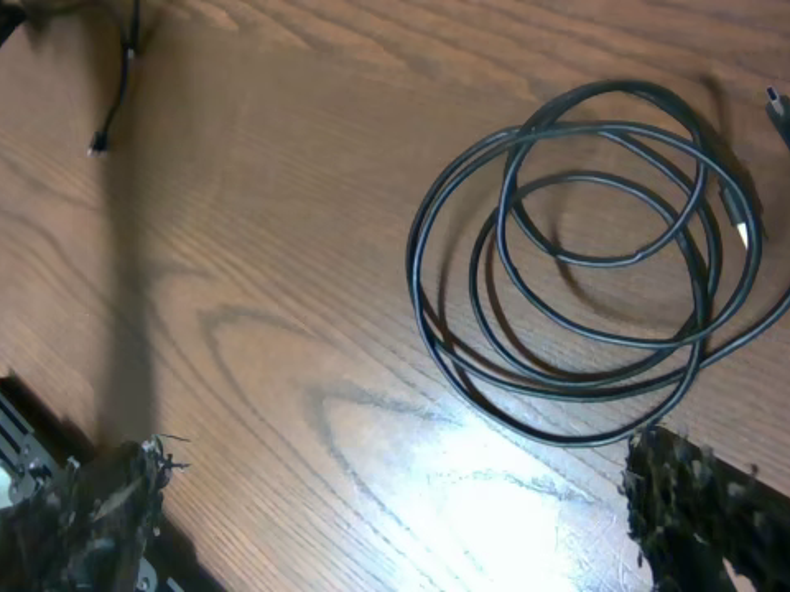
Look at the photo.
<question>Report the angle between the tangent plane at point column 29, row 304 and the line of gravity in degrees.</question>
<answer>90 degrees</answer>
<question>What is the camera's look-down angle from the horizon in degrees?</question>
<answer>62 degrees</answer>
